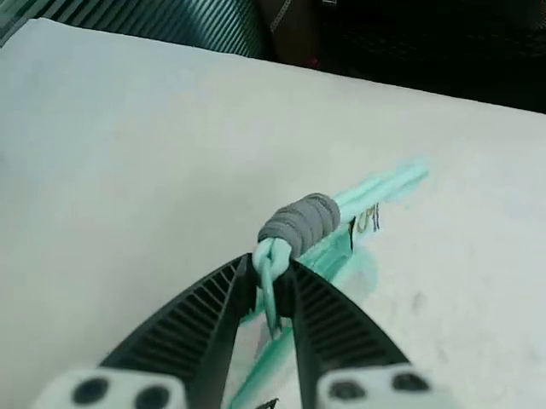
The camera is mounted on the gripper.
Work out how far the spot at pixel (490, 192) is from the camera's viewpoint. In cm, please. 36.6 centimetres or so.
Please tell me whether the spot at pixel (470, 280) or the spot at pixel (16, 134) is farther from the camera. It's the spot at pixel (16, 134).
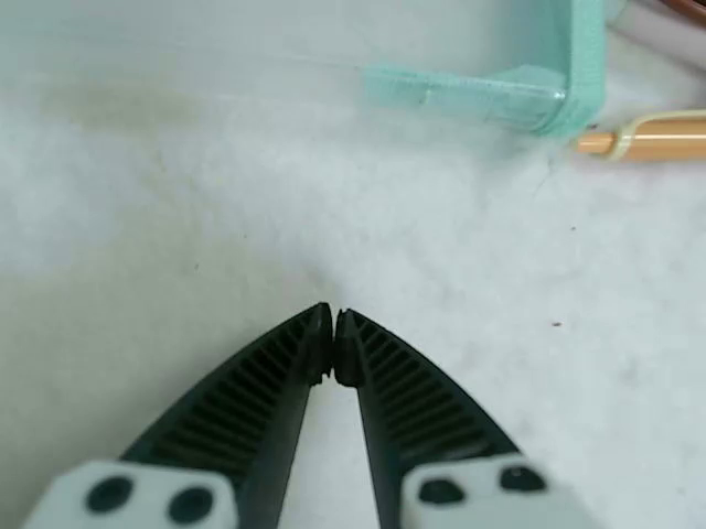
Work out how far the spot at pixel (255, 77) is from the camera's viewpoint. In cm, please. 18.7 centimetres or so.
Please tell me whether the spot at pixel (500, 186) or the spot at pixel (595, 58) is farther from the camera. It's the spot at pixel (500, 186).
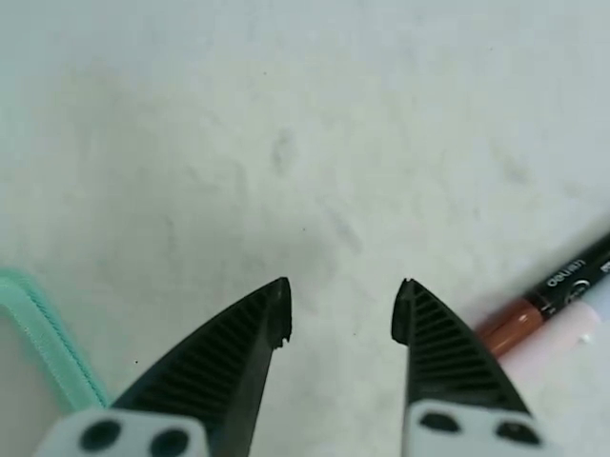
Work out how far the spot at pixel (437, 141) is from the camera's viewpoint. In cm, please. 17.6 centimetres or so.
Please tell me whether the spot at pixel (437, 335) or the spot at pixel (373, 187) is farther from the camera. It's the spot at pixel (373, 187).
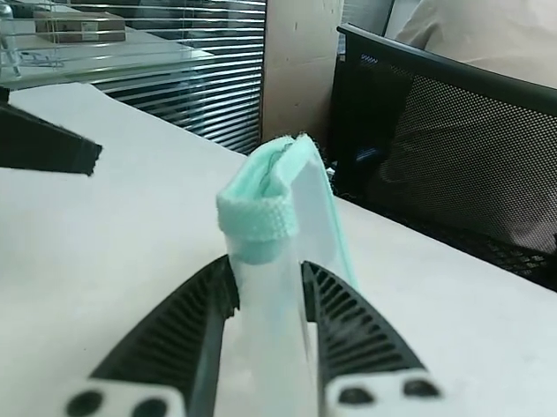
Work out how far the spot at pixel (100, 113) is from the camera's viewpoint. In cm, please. 54.8 centimetres or so.
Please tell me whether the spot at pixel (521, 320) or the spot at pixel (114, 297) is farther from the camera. It's the spot at pixel (521, 320).
